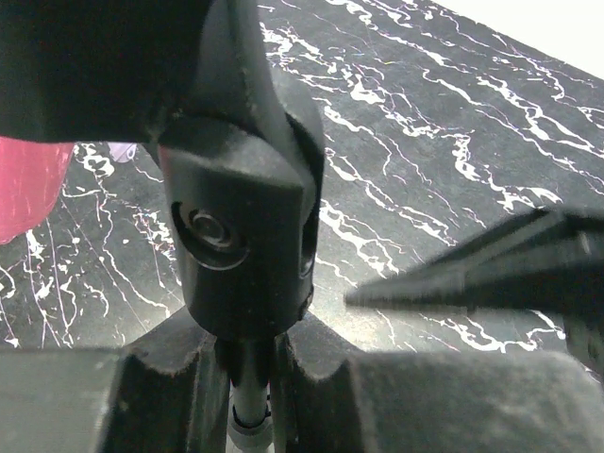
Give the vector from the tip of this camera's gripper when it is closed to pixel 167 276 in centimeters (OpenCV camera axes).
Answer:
(-10.0, 2.5, 20.2)

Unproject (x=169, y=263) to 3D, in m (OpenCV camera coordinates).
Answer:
(-0.120, 0.034, 0.356)

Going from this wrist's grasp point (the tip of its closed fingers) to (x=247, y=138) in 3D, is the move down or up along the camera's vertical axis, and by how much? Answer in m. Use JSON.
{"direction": "up", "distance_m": 0.032}

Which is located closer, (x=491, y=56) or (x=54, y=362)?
(x=54, y=362)

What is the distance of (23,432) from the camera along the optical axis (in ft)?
0.09

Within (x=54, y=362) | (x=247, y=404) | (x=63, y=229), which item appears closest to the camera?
(x=54, y=362)

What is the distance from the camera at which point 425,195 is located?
416mm

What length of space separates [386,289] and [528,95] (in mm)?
461

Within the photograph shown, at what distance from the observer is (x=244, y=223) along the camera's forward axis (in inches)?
2.44

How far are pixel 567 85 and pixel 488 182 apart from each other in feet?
0.67

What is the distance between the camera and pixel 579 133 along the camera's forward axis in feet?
1.56

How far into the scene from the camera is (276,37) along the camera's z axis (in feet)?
1.85

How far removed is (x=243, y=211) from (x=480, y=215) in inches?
15.28

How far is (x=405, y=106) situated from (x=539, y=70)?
0.19 meters

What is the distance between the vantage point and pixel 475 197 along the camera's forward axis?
41.8 cm

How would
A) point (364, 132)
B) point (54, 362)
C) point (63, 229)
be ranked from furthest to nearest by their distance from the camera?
point (364, 132) → point (63, 229) → point (54, 362)

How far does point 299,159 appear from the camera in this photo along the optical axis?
0.07 meters

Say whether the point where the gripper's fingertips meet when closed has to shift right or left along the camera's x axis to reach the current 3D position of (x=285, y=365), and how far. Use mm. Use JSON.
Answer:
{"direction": "right", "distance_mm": 17}

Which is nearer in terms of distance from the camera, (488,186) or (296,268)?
(296,268)

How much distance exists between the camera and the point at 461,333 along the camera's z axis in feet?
1.11

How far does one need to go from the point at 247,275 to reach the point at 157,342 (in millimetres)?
27

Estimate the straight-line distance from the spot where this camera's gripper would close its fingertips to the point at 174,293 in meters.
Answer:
0.22

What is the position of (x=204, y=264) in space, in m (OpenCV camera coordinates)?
(-0.017, 0.006, 0.068)

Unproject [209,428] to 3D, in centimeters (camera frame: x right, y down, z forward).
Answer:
(-1.7, 3.7, 7.2)

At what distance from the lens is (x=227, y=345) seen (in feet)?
0.30

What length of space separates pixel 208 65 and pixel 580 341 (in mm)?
161

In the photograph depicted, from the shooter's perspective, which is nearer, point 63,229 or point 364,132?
point 63,229
